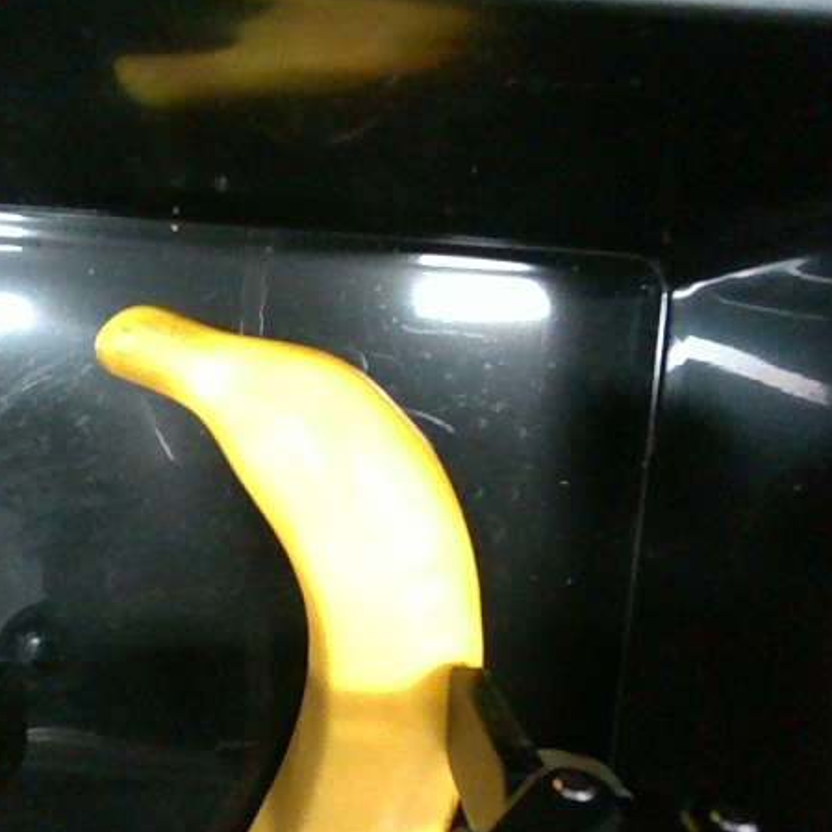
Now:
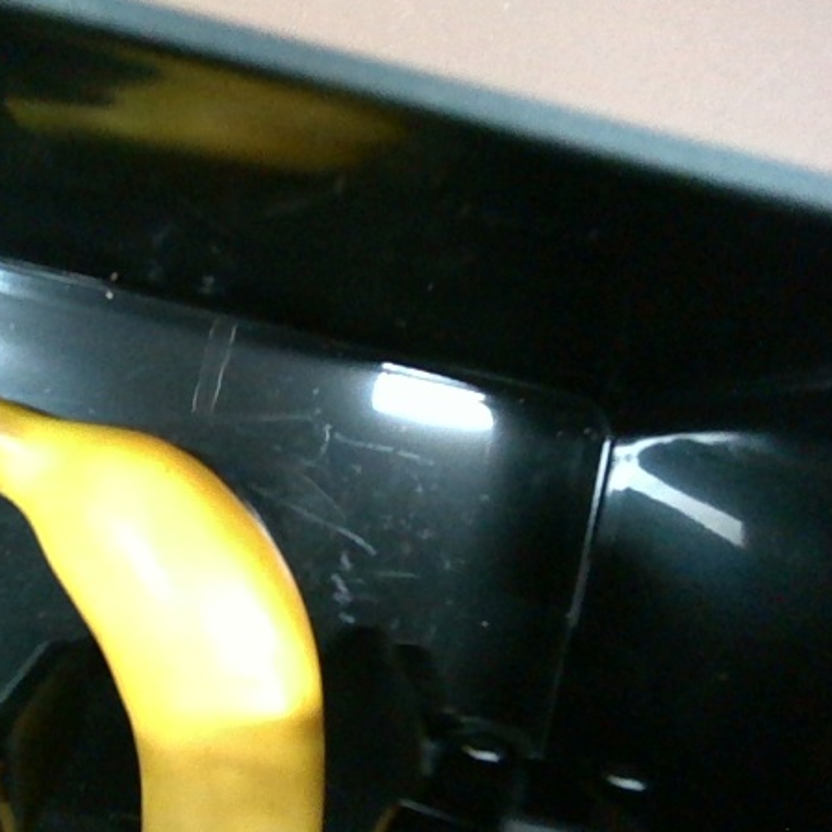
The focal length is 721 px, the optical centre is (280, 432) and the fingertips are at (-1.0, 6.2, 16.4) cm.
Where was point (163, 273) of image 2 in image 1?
[209, 197]
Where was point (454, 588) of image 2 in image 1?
[532, 453]
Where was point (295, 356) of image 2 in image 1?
[340, 259]
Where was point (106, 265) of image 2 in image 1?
[153, 199]
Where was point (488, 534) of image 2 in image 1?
[558, 398]
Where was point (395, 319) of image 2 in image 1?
[441, 206]
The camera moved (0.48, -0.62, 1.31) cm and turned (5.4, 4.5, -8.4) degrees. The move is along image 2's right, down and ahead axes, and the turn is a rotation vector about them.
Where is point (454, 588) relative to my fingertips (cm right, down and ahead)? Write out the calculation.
Same point in image 1: (532, 453)
Lens distortion: small
Without the rotation = (532, 453) rotated by (-5.4, -4.5, 8.4) degrees = (462, 552)
Disparity in y = 552 - 588 = -36 px
Pixels from centre = 552 - 432 = 120 px
Depth = (focal length · move down - pixels from centre · move ahead) / disparity = (721 · (-0.62) - 120 · 1.31) / (-36) = (-447.02 - 157.2) / (-36) = -604.22 / (-36) = 16.8 cm
Right of the camera = (x - centre x) · depth / focal length = (454 - 280) · 16.8 / 721 = 4.1 cm
Down from the camera = (y - centre y) · depth / focal length = (588 - 432) · 16.8 / 721 = 3.6 cm
Offset = (right, down, depth) - fingertips = (4.1, 3.6, 16.8) - (-1.0, 6.2, 16.4) = (5.1, -2.6, 0.4) cm
Between the fingers? no
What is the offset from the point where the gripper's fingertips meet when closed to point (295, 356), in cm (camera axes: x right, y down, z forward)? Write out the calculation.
Same point in image 1: (340, 259)
Lens distortion: small
Without the rotation = (340, 259) rotated by (-5.4, -4.5, 8.4) degrees = (302, 336)
Disparity in y = 336 - 356 = -20 px
Pixels from centre = 336 - 432 = -96 px
Depth = (focal length · move down - pixels from centre · move ahead) / disparity = (721 · (-0.62) - (-96) · 1.31) / (-20) = (-447.02 - (-125.76)) / (-20) = -321.26 / (-20) = 16.1 cm
Right of the camera = (x - centre x) · depth / focal length = (295 - 280) · 16.1 / 721 = 0.3 cm
Down from the camera = (y - centre y) · depth / focal length = (356 - 432) · 16.1 / 721 = -1.7 cm
Offset = (right, down, depth) - fingertips = (0.3, -1.7, 16.1) - (-1.0, 6.2, 16.4) = (1.3, -7.9, -0.3) cm
Between the fingers? no
